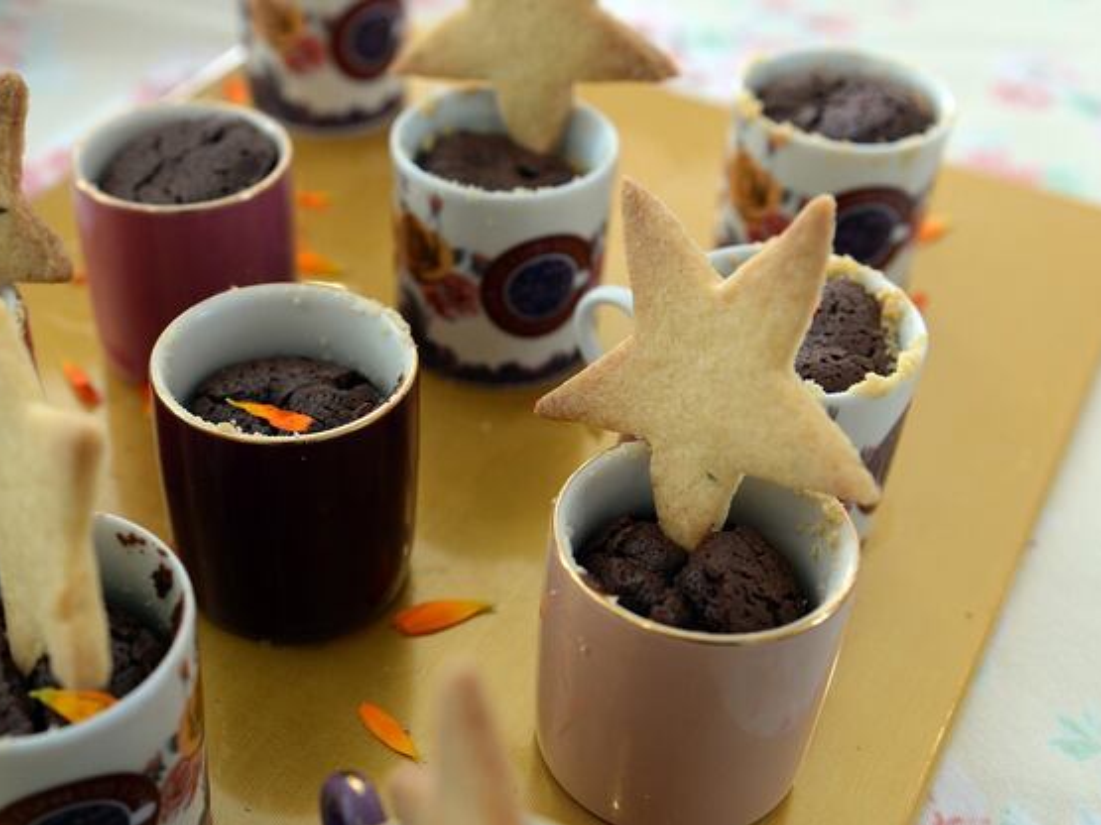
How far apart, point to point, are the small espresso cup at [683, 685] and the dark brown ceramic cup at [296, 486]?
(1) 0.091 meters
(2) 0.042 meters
(1) 0.091 meters
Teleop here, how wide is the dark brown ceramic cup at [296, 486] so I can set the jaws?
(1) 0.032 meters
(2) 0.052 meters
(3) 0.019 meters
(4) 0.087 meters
(2) 0.052 meters
